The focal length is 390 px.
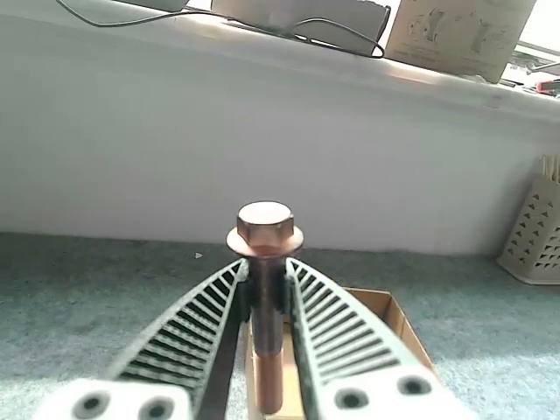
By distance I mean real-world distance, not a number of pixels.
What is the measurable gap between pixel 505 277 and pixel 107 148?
603 mm

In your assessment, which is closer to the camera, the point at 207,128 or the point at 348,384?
the point at 348,384

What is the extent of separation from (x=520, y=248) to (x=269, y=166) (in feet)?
1.397

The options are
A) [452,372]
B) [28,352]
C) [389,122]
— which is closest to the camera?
[28,352]

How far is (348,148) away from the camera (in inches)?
20.55

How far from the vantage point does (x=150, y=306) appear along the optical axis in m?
0.406

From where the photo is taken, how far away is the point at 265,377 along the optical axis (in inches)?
5.74

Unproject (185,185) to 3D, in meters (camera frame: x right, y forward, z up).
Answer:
(-0.119, 0.493, 0.031)

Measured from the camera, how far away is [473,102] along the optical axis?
0.510m

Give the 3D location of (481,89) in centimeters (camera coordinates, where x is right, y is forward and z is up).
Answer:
(25.4, 50.0, 15.2)

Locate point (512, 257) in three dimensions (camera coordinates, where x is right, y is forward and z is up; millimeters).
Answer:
(374, 638, -77)

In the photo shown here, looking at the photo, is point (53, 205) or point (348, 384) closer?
point (348, 384)

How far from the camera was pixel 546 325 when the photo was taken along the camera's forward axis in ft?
1.705

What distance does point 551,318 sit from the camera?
538 mm

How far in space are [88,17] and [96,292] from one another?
270mm

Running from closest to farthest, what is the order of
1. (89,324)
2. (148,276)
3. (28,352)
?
1. (28,352)
2. (89,324)
3. (148,276)

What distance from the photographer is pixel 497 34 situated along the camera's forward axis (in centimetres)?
53.6

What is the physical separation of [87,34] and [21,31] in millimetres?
61

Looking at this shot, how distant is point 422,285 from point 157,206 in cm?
37.2

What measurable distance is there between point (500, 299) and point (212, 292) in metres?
0.561

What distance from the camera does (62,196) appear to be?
46.5 centimetres

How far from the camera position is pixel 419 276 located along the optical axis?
0.570 meters
